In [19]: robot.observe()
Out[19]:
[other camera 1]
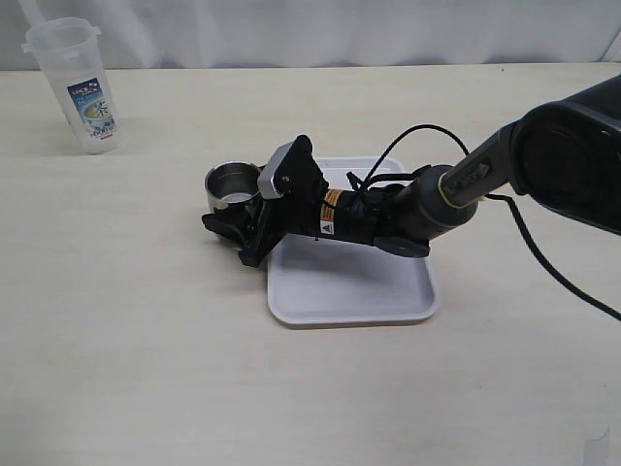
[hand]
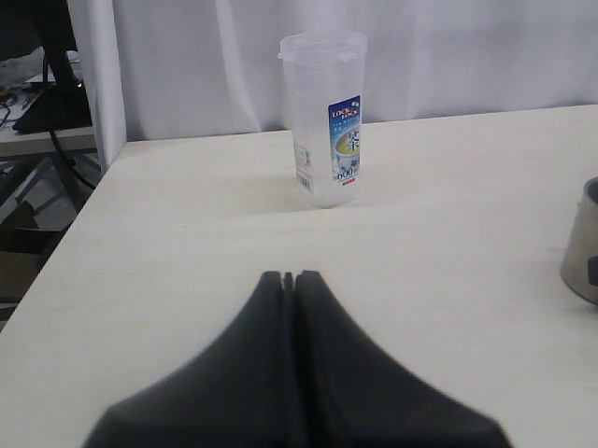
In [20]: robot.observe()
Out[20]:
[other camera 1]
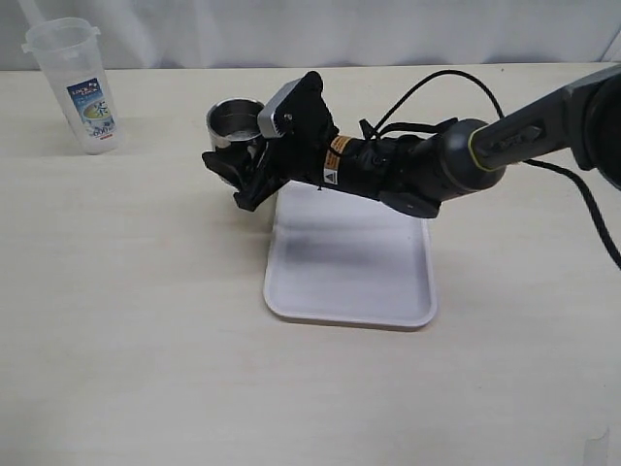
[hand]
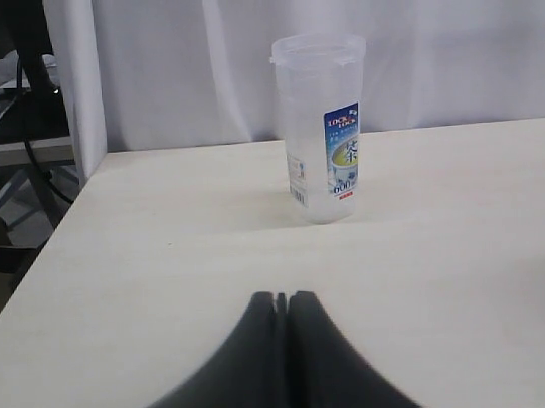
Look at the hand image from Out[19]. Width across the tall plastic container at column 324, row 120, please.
2.9 inches
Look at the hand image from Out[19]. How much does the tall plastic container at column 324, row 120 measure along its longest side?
7.1 inches
